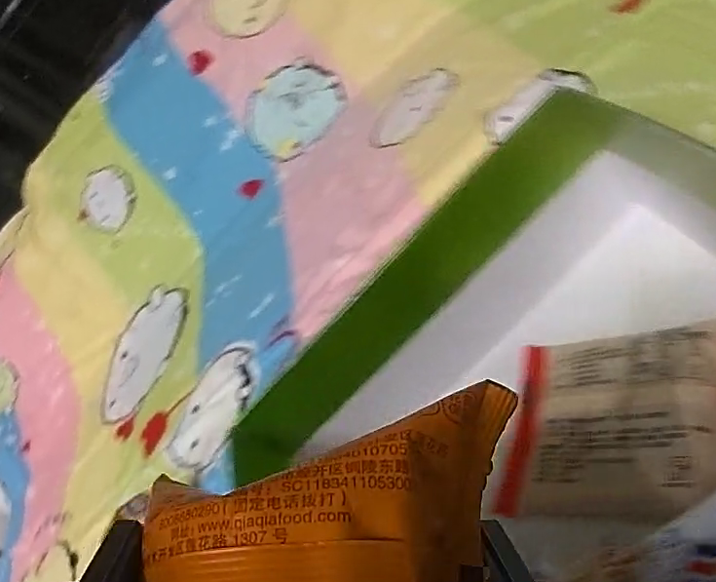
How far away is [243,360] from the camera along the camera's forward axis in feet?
1.400

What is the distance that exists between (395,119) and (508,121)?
5.22 inches

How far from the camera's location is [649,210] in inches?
8.99

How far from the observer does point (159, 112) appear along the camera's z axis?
60.9cm

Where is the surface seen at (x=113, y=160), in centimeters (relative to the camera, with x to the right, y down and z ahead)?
(-27.1, -15.4, 62.9)

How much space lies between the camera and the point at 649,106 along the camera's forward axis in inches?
10.60

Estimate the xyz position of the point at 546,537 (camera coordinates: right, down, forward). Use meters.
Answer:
(0.064, 0.079, 0.180)

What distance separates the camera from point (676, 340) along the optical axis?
7.41 inches

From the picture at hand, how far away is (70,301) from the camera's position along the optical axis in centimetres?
66.8

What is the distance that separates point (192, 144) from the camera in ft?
1.987

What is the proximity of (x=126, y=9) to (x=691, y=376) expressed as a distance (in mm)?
1305

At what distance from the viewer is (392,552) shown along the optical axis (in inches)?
3.30

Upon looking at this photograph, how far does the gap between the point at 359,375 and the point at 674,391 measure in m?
0.125

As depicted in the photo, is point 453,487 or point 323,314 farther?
point 323,314

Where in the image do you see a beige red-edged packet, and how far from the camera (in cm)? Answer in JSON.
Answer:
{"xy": [634, 420], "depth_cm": 17.9}

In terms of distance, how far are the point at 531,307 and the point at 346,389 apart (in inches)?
3.36

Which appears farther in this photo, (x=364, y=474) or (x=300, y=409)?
(x=300, y=409)

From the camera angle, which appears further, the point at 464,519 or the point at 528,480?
the point at 528,480
